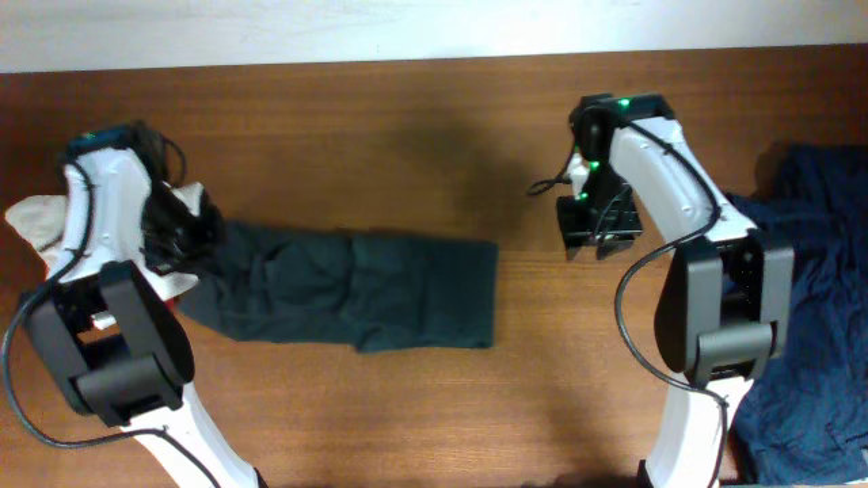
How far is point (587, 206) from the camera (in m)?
0.78
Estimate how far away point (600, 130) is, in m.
0.67
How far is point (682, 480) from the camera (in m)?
0.65
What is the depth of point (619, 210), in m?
0.77
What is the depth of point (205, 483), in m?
0.61
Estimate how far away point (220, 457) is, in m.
0.62
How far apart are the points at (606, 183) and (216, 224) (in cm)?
48.7
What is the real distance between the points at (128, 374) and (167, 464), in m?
0.12
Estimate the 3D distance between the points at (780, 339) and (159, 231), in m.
0.67
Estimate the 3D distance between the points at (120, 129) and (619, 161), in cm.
52.7
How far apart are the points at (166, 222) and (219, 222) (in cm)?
7.0
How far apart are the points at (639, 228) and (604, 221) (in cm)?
5.5
